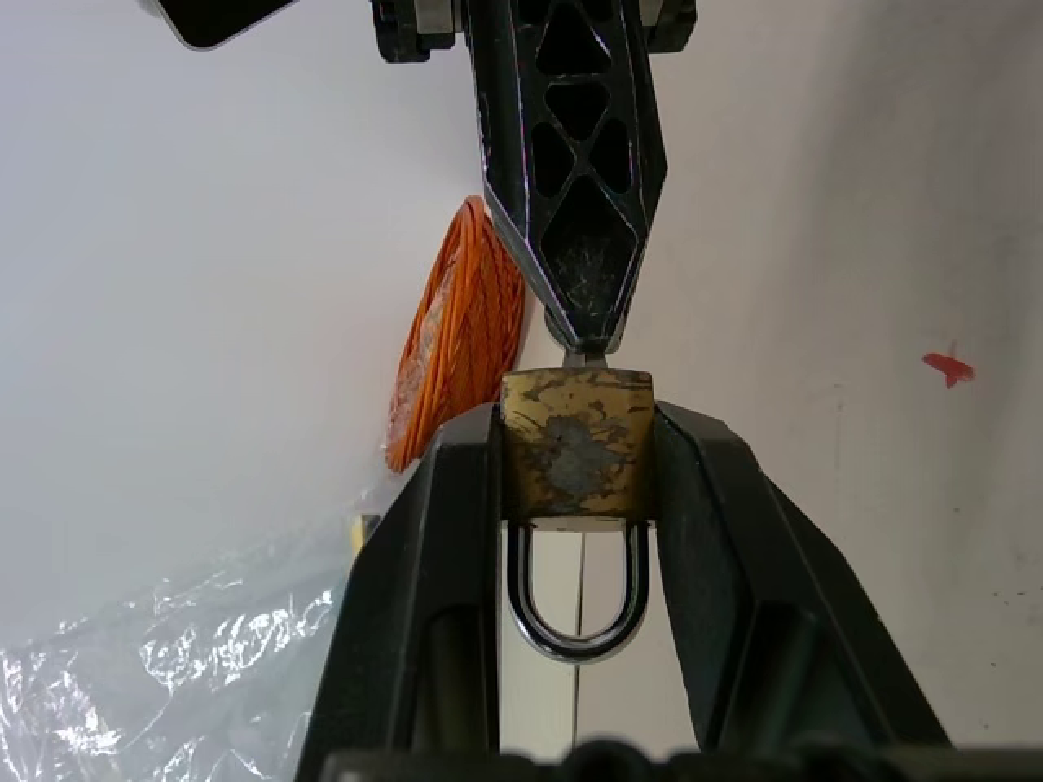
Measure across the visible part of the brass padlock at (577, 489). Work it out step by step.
Actual size ≈ 4.3 cm
Edge pixels: (577, 369), (577, 662)
Size in pixels = 662 - 369 = 293 px
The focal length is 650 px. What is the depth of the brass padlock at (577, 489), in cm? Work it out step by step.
Distance from the camera = focal length · actual size / size in pixels = 650 · 4.3 / 293 = 9.5 cm
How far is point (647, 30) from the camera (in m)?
0.123
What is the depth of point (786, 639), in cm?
6.1
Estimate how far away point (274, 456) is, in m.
0.667
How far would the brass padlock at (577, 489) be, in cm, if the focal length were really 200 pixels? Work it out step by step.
Distance from the camera = focal length · actual size / size in pixels = 200 · 4.3 / 293 = 2.9 cm
